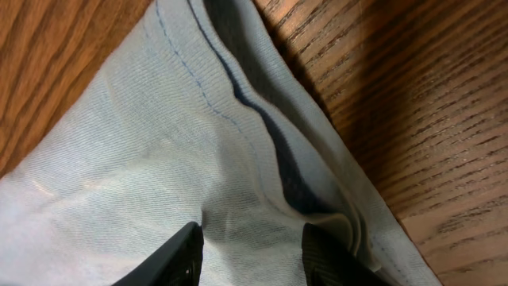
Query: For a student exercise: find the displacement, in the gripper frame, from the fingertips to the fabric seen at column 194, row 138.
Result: left: 2.0 centimeters, then up: 3.4 centimeters, then forward: 1.2 centimeters
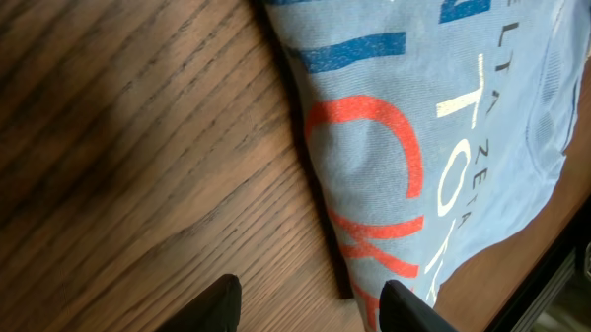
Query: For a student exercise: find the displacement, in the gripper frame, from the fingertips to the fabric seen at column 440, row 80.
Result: right: 4.8 centimeters, then up: 5.3 centimeters, then forward: 5.3 centimeters
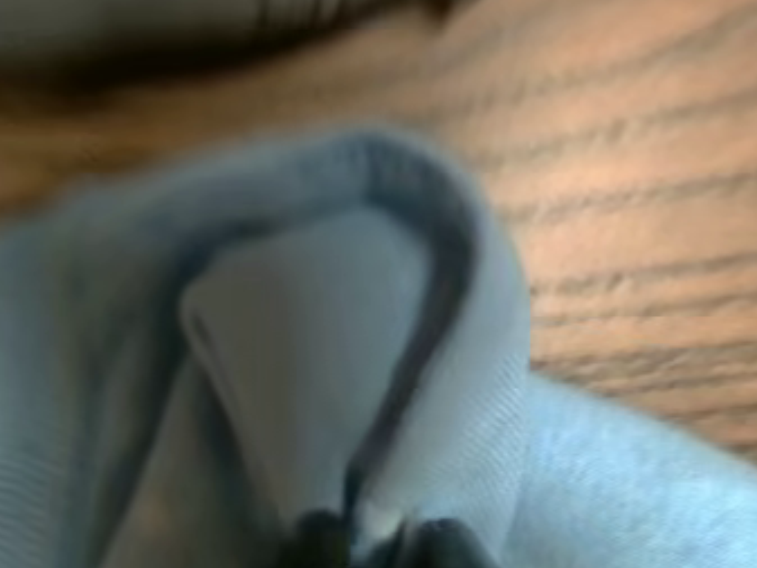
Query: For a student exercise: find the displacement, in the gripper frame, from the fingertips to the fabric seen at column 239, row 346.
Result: left: 2.1 centimeters, then up: 1.8 centimeters, then forward: 2.1 centimeters
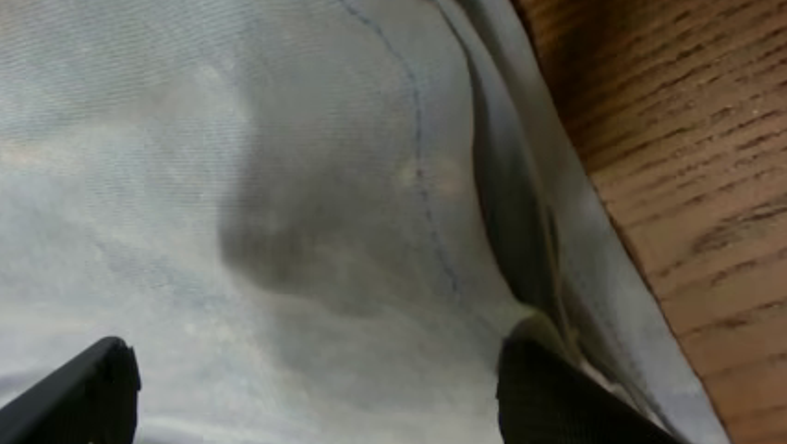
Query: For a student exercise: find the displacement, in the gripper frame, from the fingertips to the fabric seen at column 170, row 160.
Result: left: 3.1 centimeters, then up: 1.7 centimeters, then forward: 4.2 centimeters
